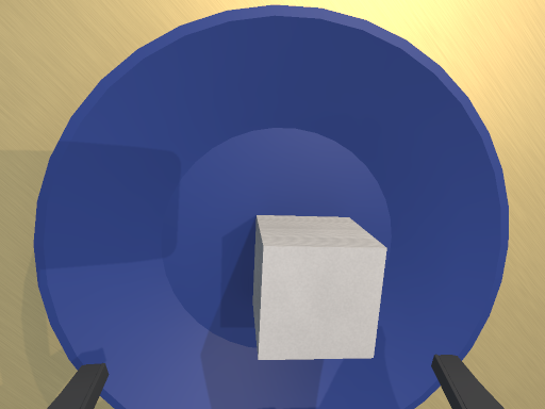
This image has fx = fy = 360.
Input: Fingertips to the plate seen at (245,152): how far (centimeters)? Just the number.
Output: 7.4
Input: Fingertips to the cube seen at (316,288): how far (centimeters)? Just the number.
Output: 3.1
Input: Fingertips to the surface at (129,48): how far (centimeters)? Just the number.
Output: 11.8
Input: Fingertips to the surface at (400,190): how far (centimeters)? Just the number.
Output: 8.0
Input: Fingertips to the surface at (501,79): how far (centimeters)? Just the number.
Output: 13.8
